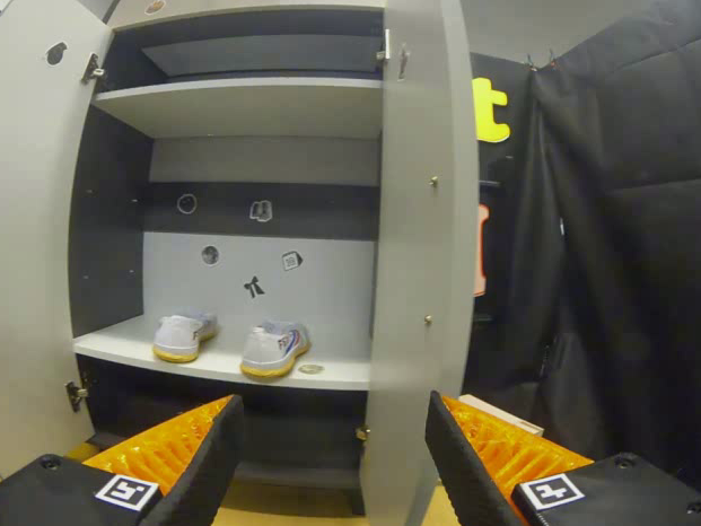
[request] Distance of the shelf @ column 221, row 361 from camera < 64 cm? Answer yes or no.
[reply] yes
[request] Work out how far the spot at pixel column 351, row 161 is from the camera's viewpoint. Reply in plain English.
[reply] It's 70.5 cm away.
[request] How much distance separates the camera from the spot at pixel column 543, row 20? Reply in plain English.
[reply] I'd say 99.3 cm.
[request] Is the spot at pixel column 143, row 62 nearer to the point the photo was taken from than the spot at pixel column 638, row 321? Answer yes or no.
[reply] yes
